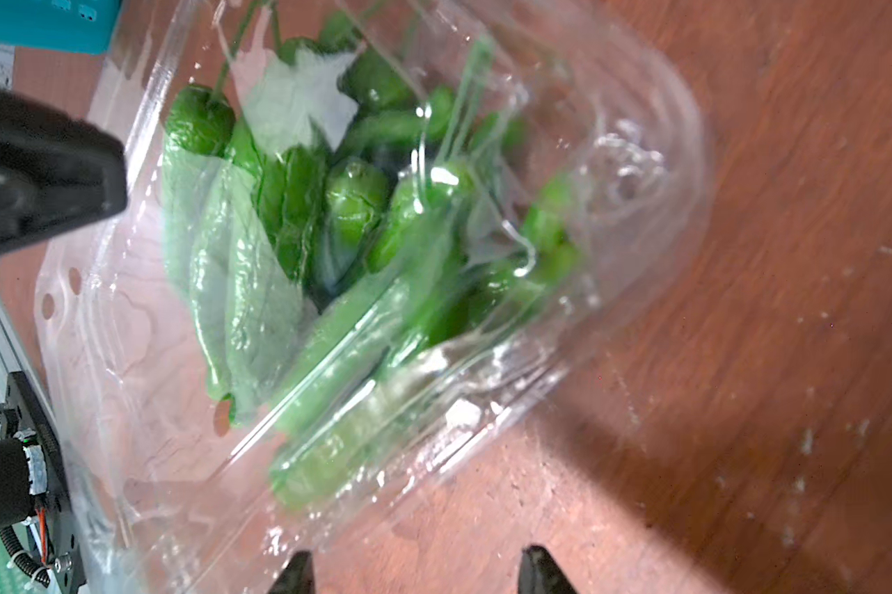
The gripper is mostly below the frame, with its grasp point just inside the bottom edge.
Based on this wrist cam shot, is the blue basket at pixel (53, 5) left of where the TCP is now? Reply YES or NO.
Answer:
YES.
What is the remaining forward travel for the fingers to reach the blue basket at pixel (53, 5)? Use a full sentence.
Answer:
Depth-wise, along the approach, the blue basket at pixel (53, 5) lies in front of the fingers by 22.5 cm.
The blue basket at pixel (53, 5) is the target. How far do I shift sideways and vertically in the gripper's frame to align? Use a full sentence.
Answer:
Aligning the claw with the blue basket at pixel (53, 5) in the gripper's frame takes 20.1 cm to the left and 11.3 cm up.
